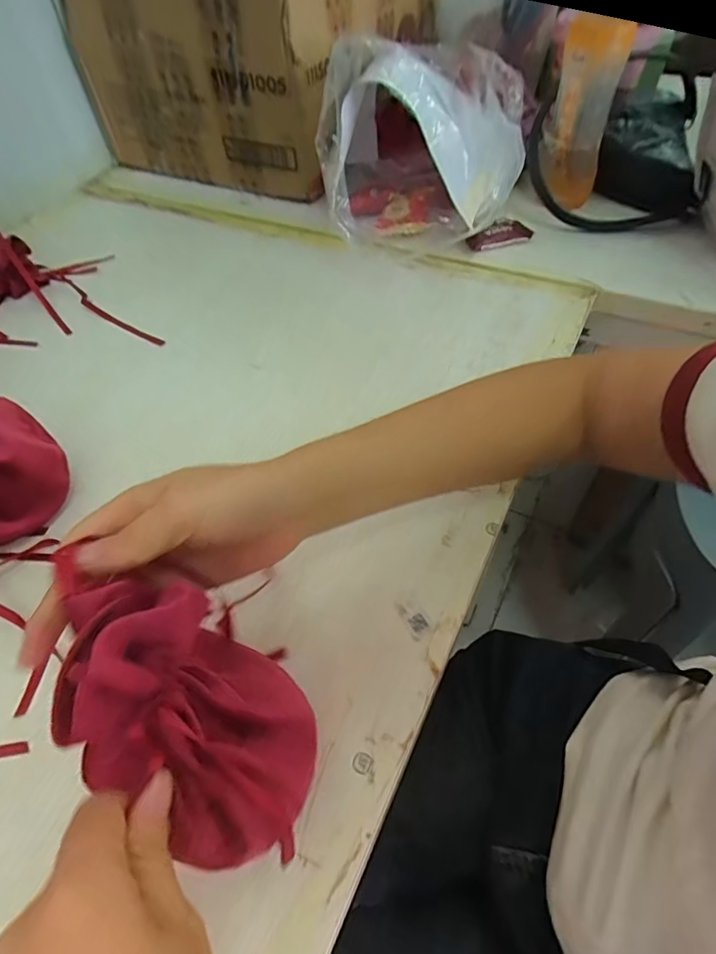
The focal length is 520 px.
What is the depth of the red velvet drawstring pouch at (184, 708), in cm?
21.9
